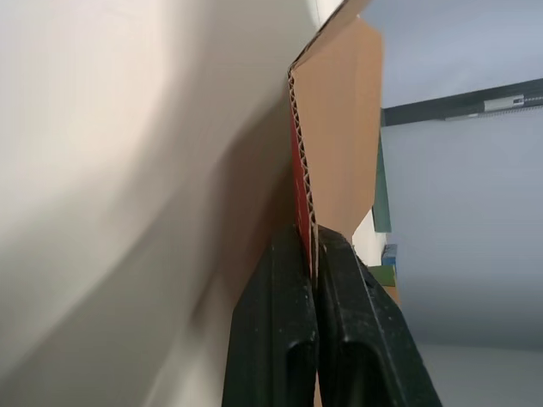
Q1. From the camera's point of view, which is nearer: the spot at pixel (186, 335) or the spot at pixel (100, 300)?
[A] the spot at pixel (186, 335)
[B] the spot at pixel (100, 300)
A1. B

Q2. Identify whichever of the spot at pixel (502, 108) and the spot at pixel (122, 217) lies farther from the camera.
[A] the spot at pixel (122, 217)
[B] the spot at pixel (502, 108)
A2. B

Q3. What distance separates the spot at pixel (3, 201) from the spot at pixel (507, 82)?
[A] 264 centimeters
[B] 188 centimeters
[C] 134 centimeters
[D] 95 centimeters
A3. D

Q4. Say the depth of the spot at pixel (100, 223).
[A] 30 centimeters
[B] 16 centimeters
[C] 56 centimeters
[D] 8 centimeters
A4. D

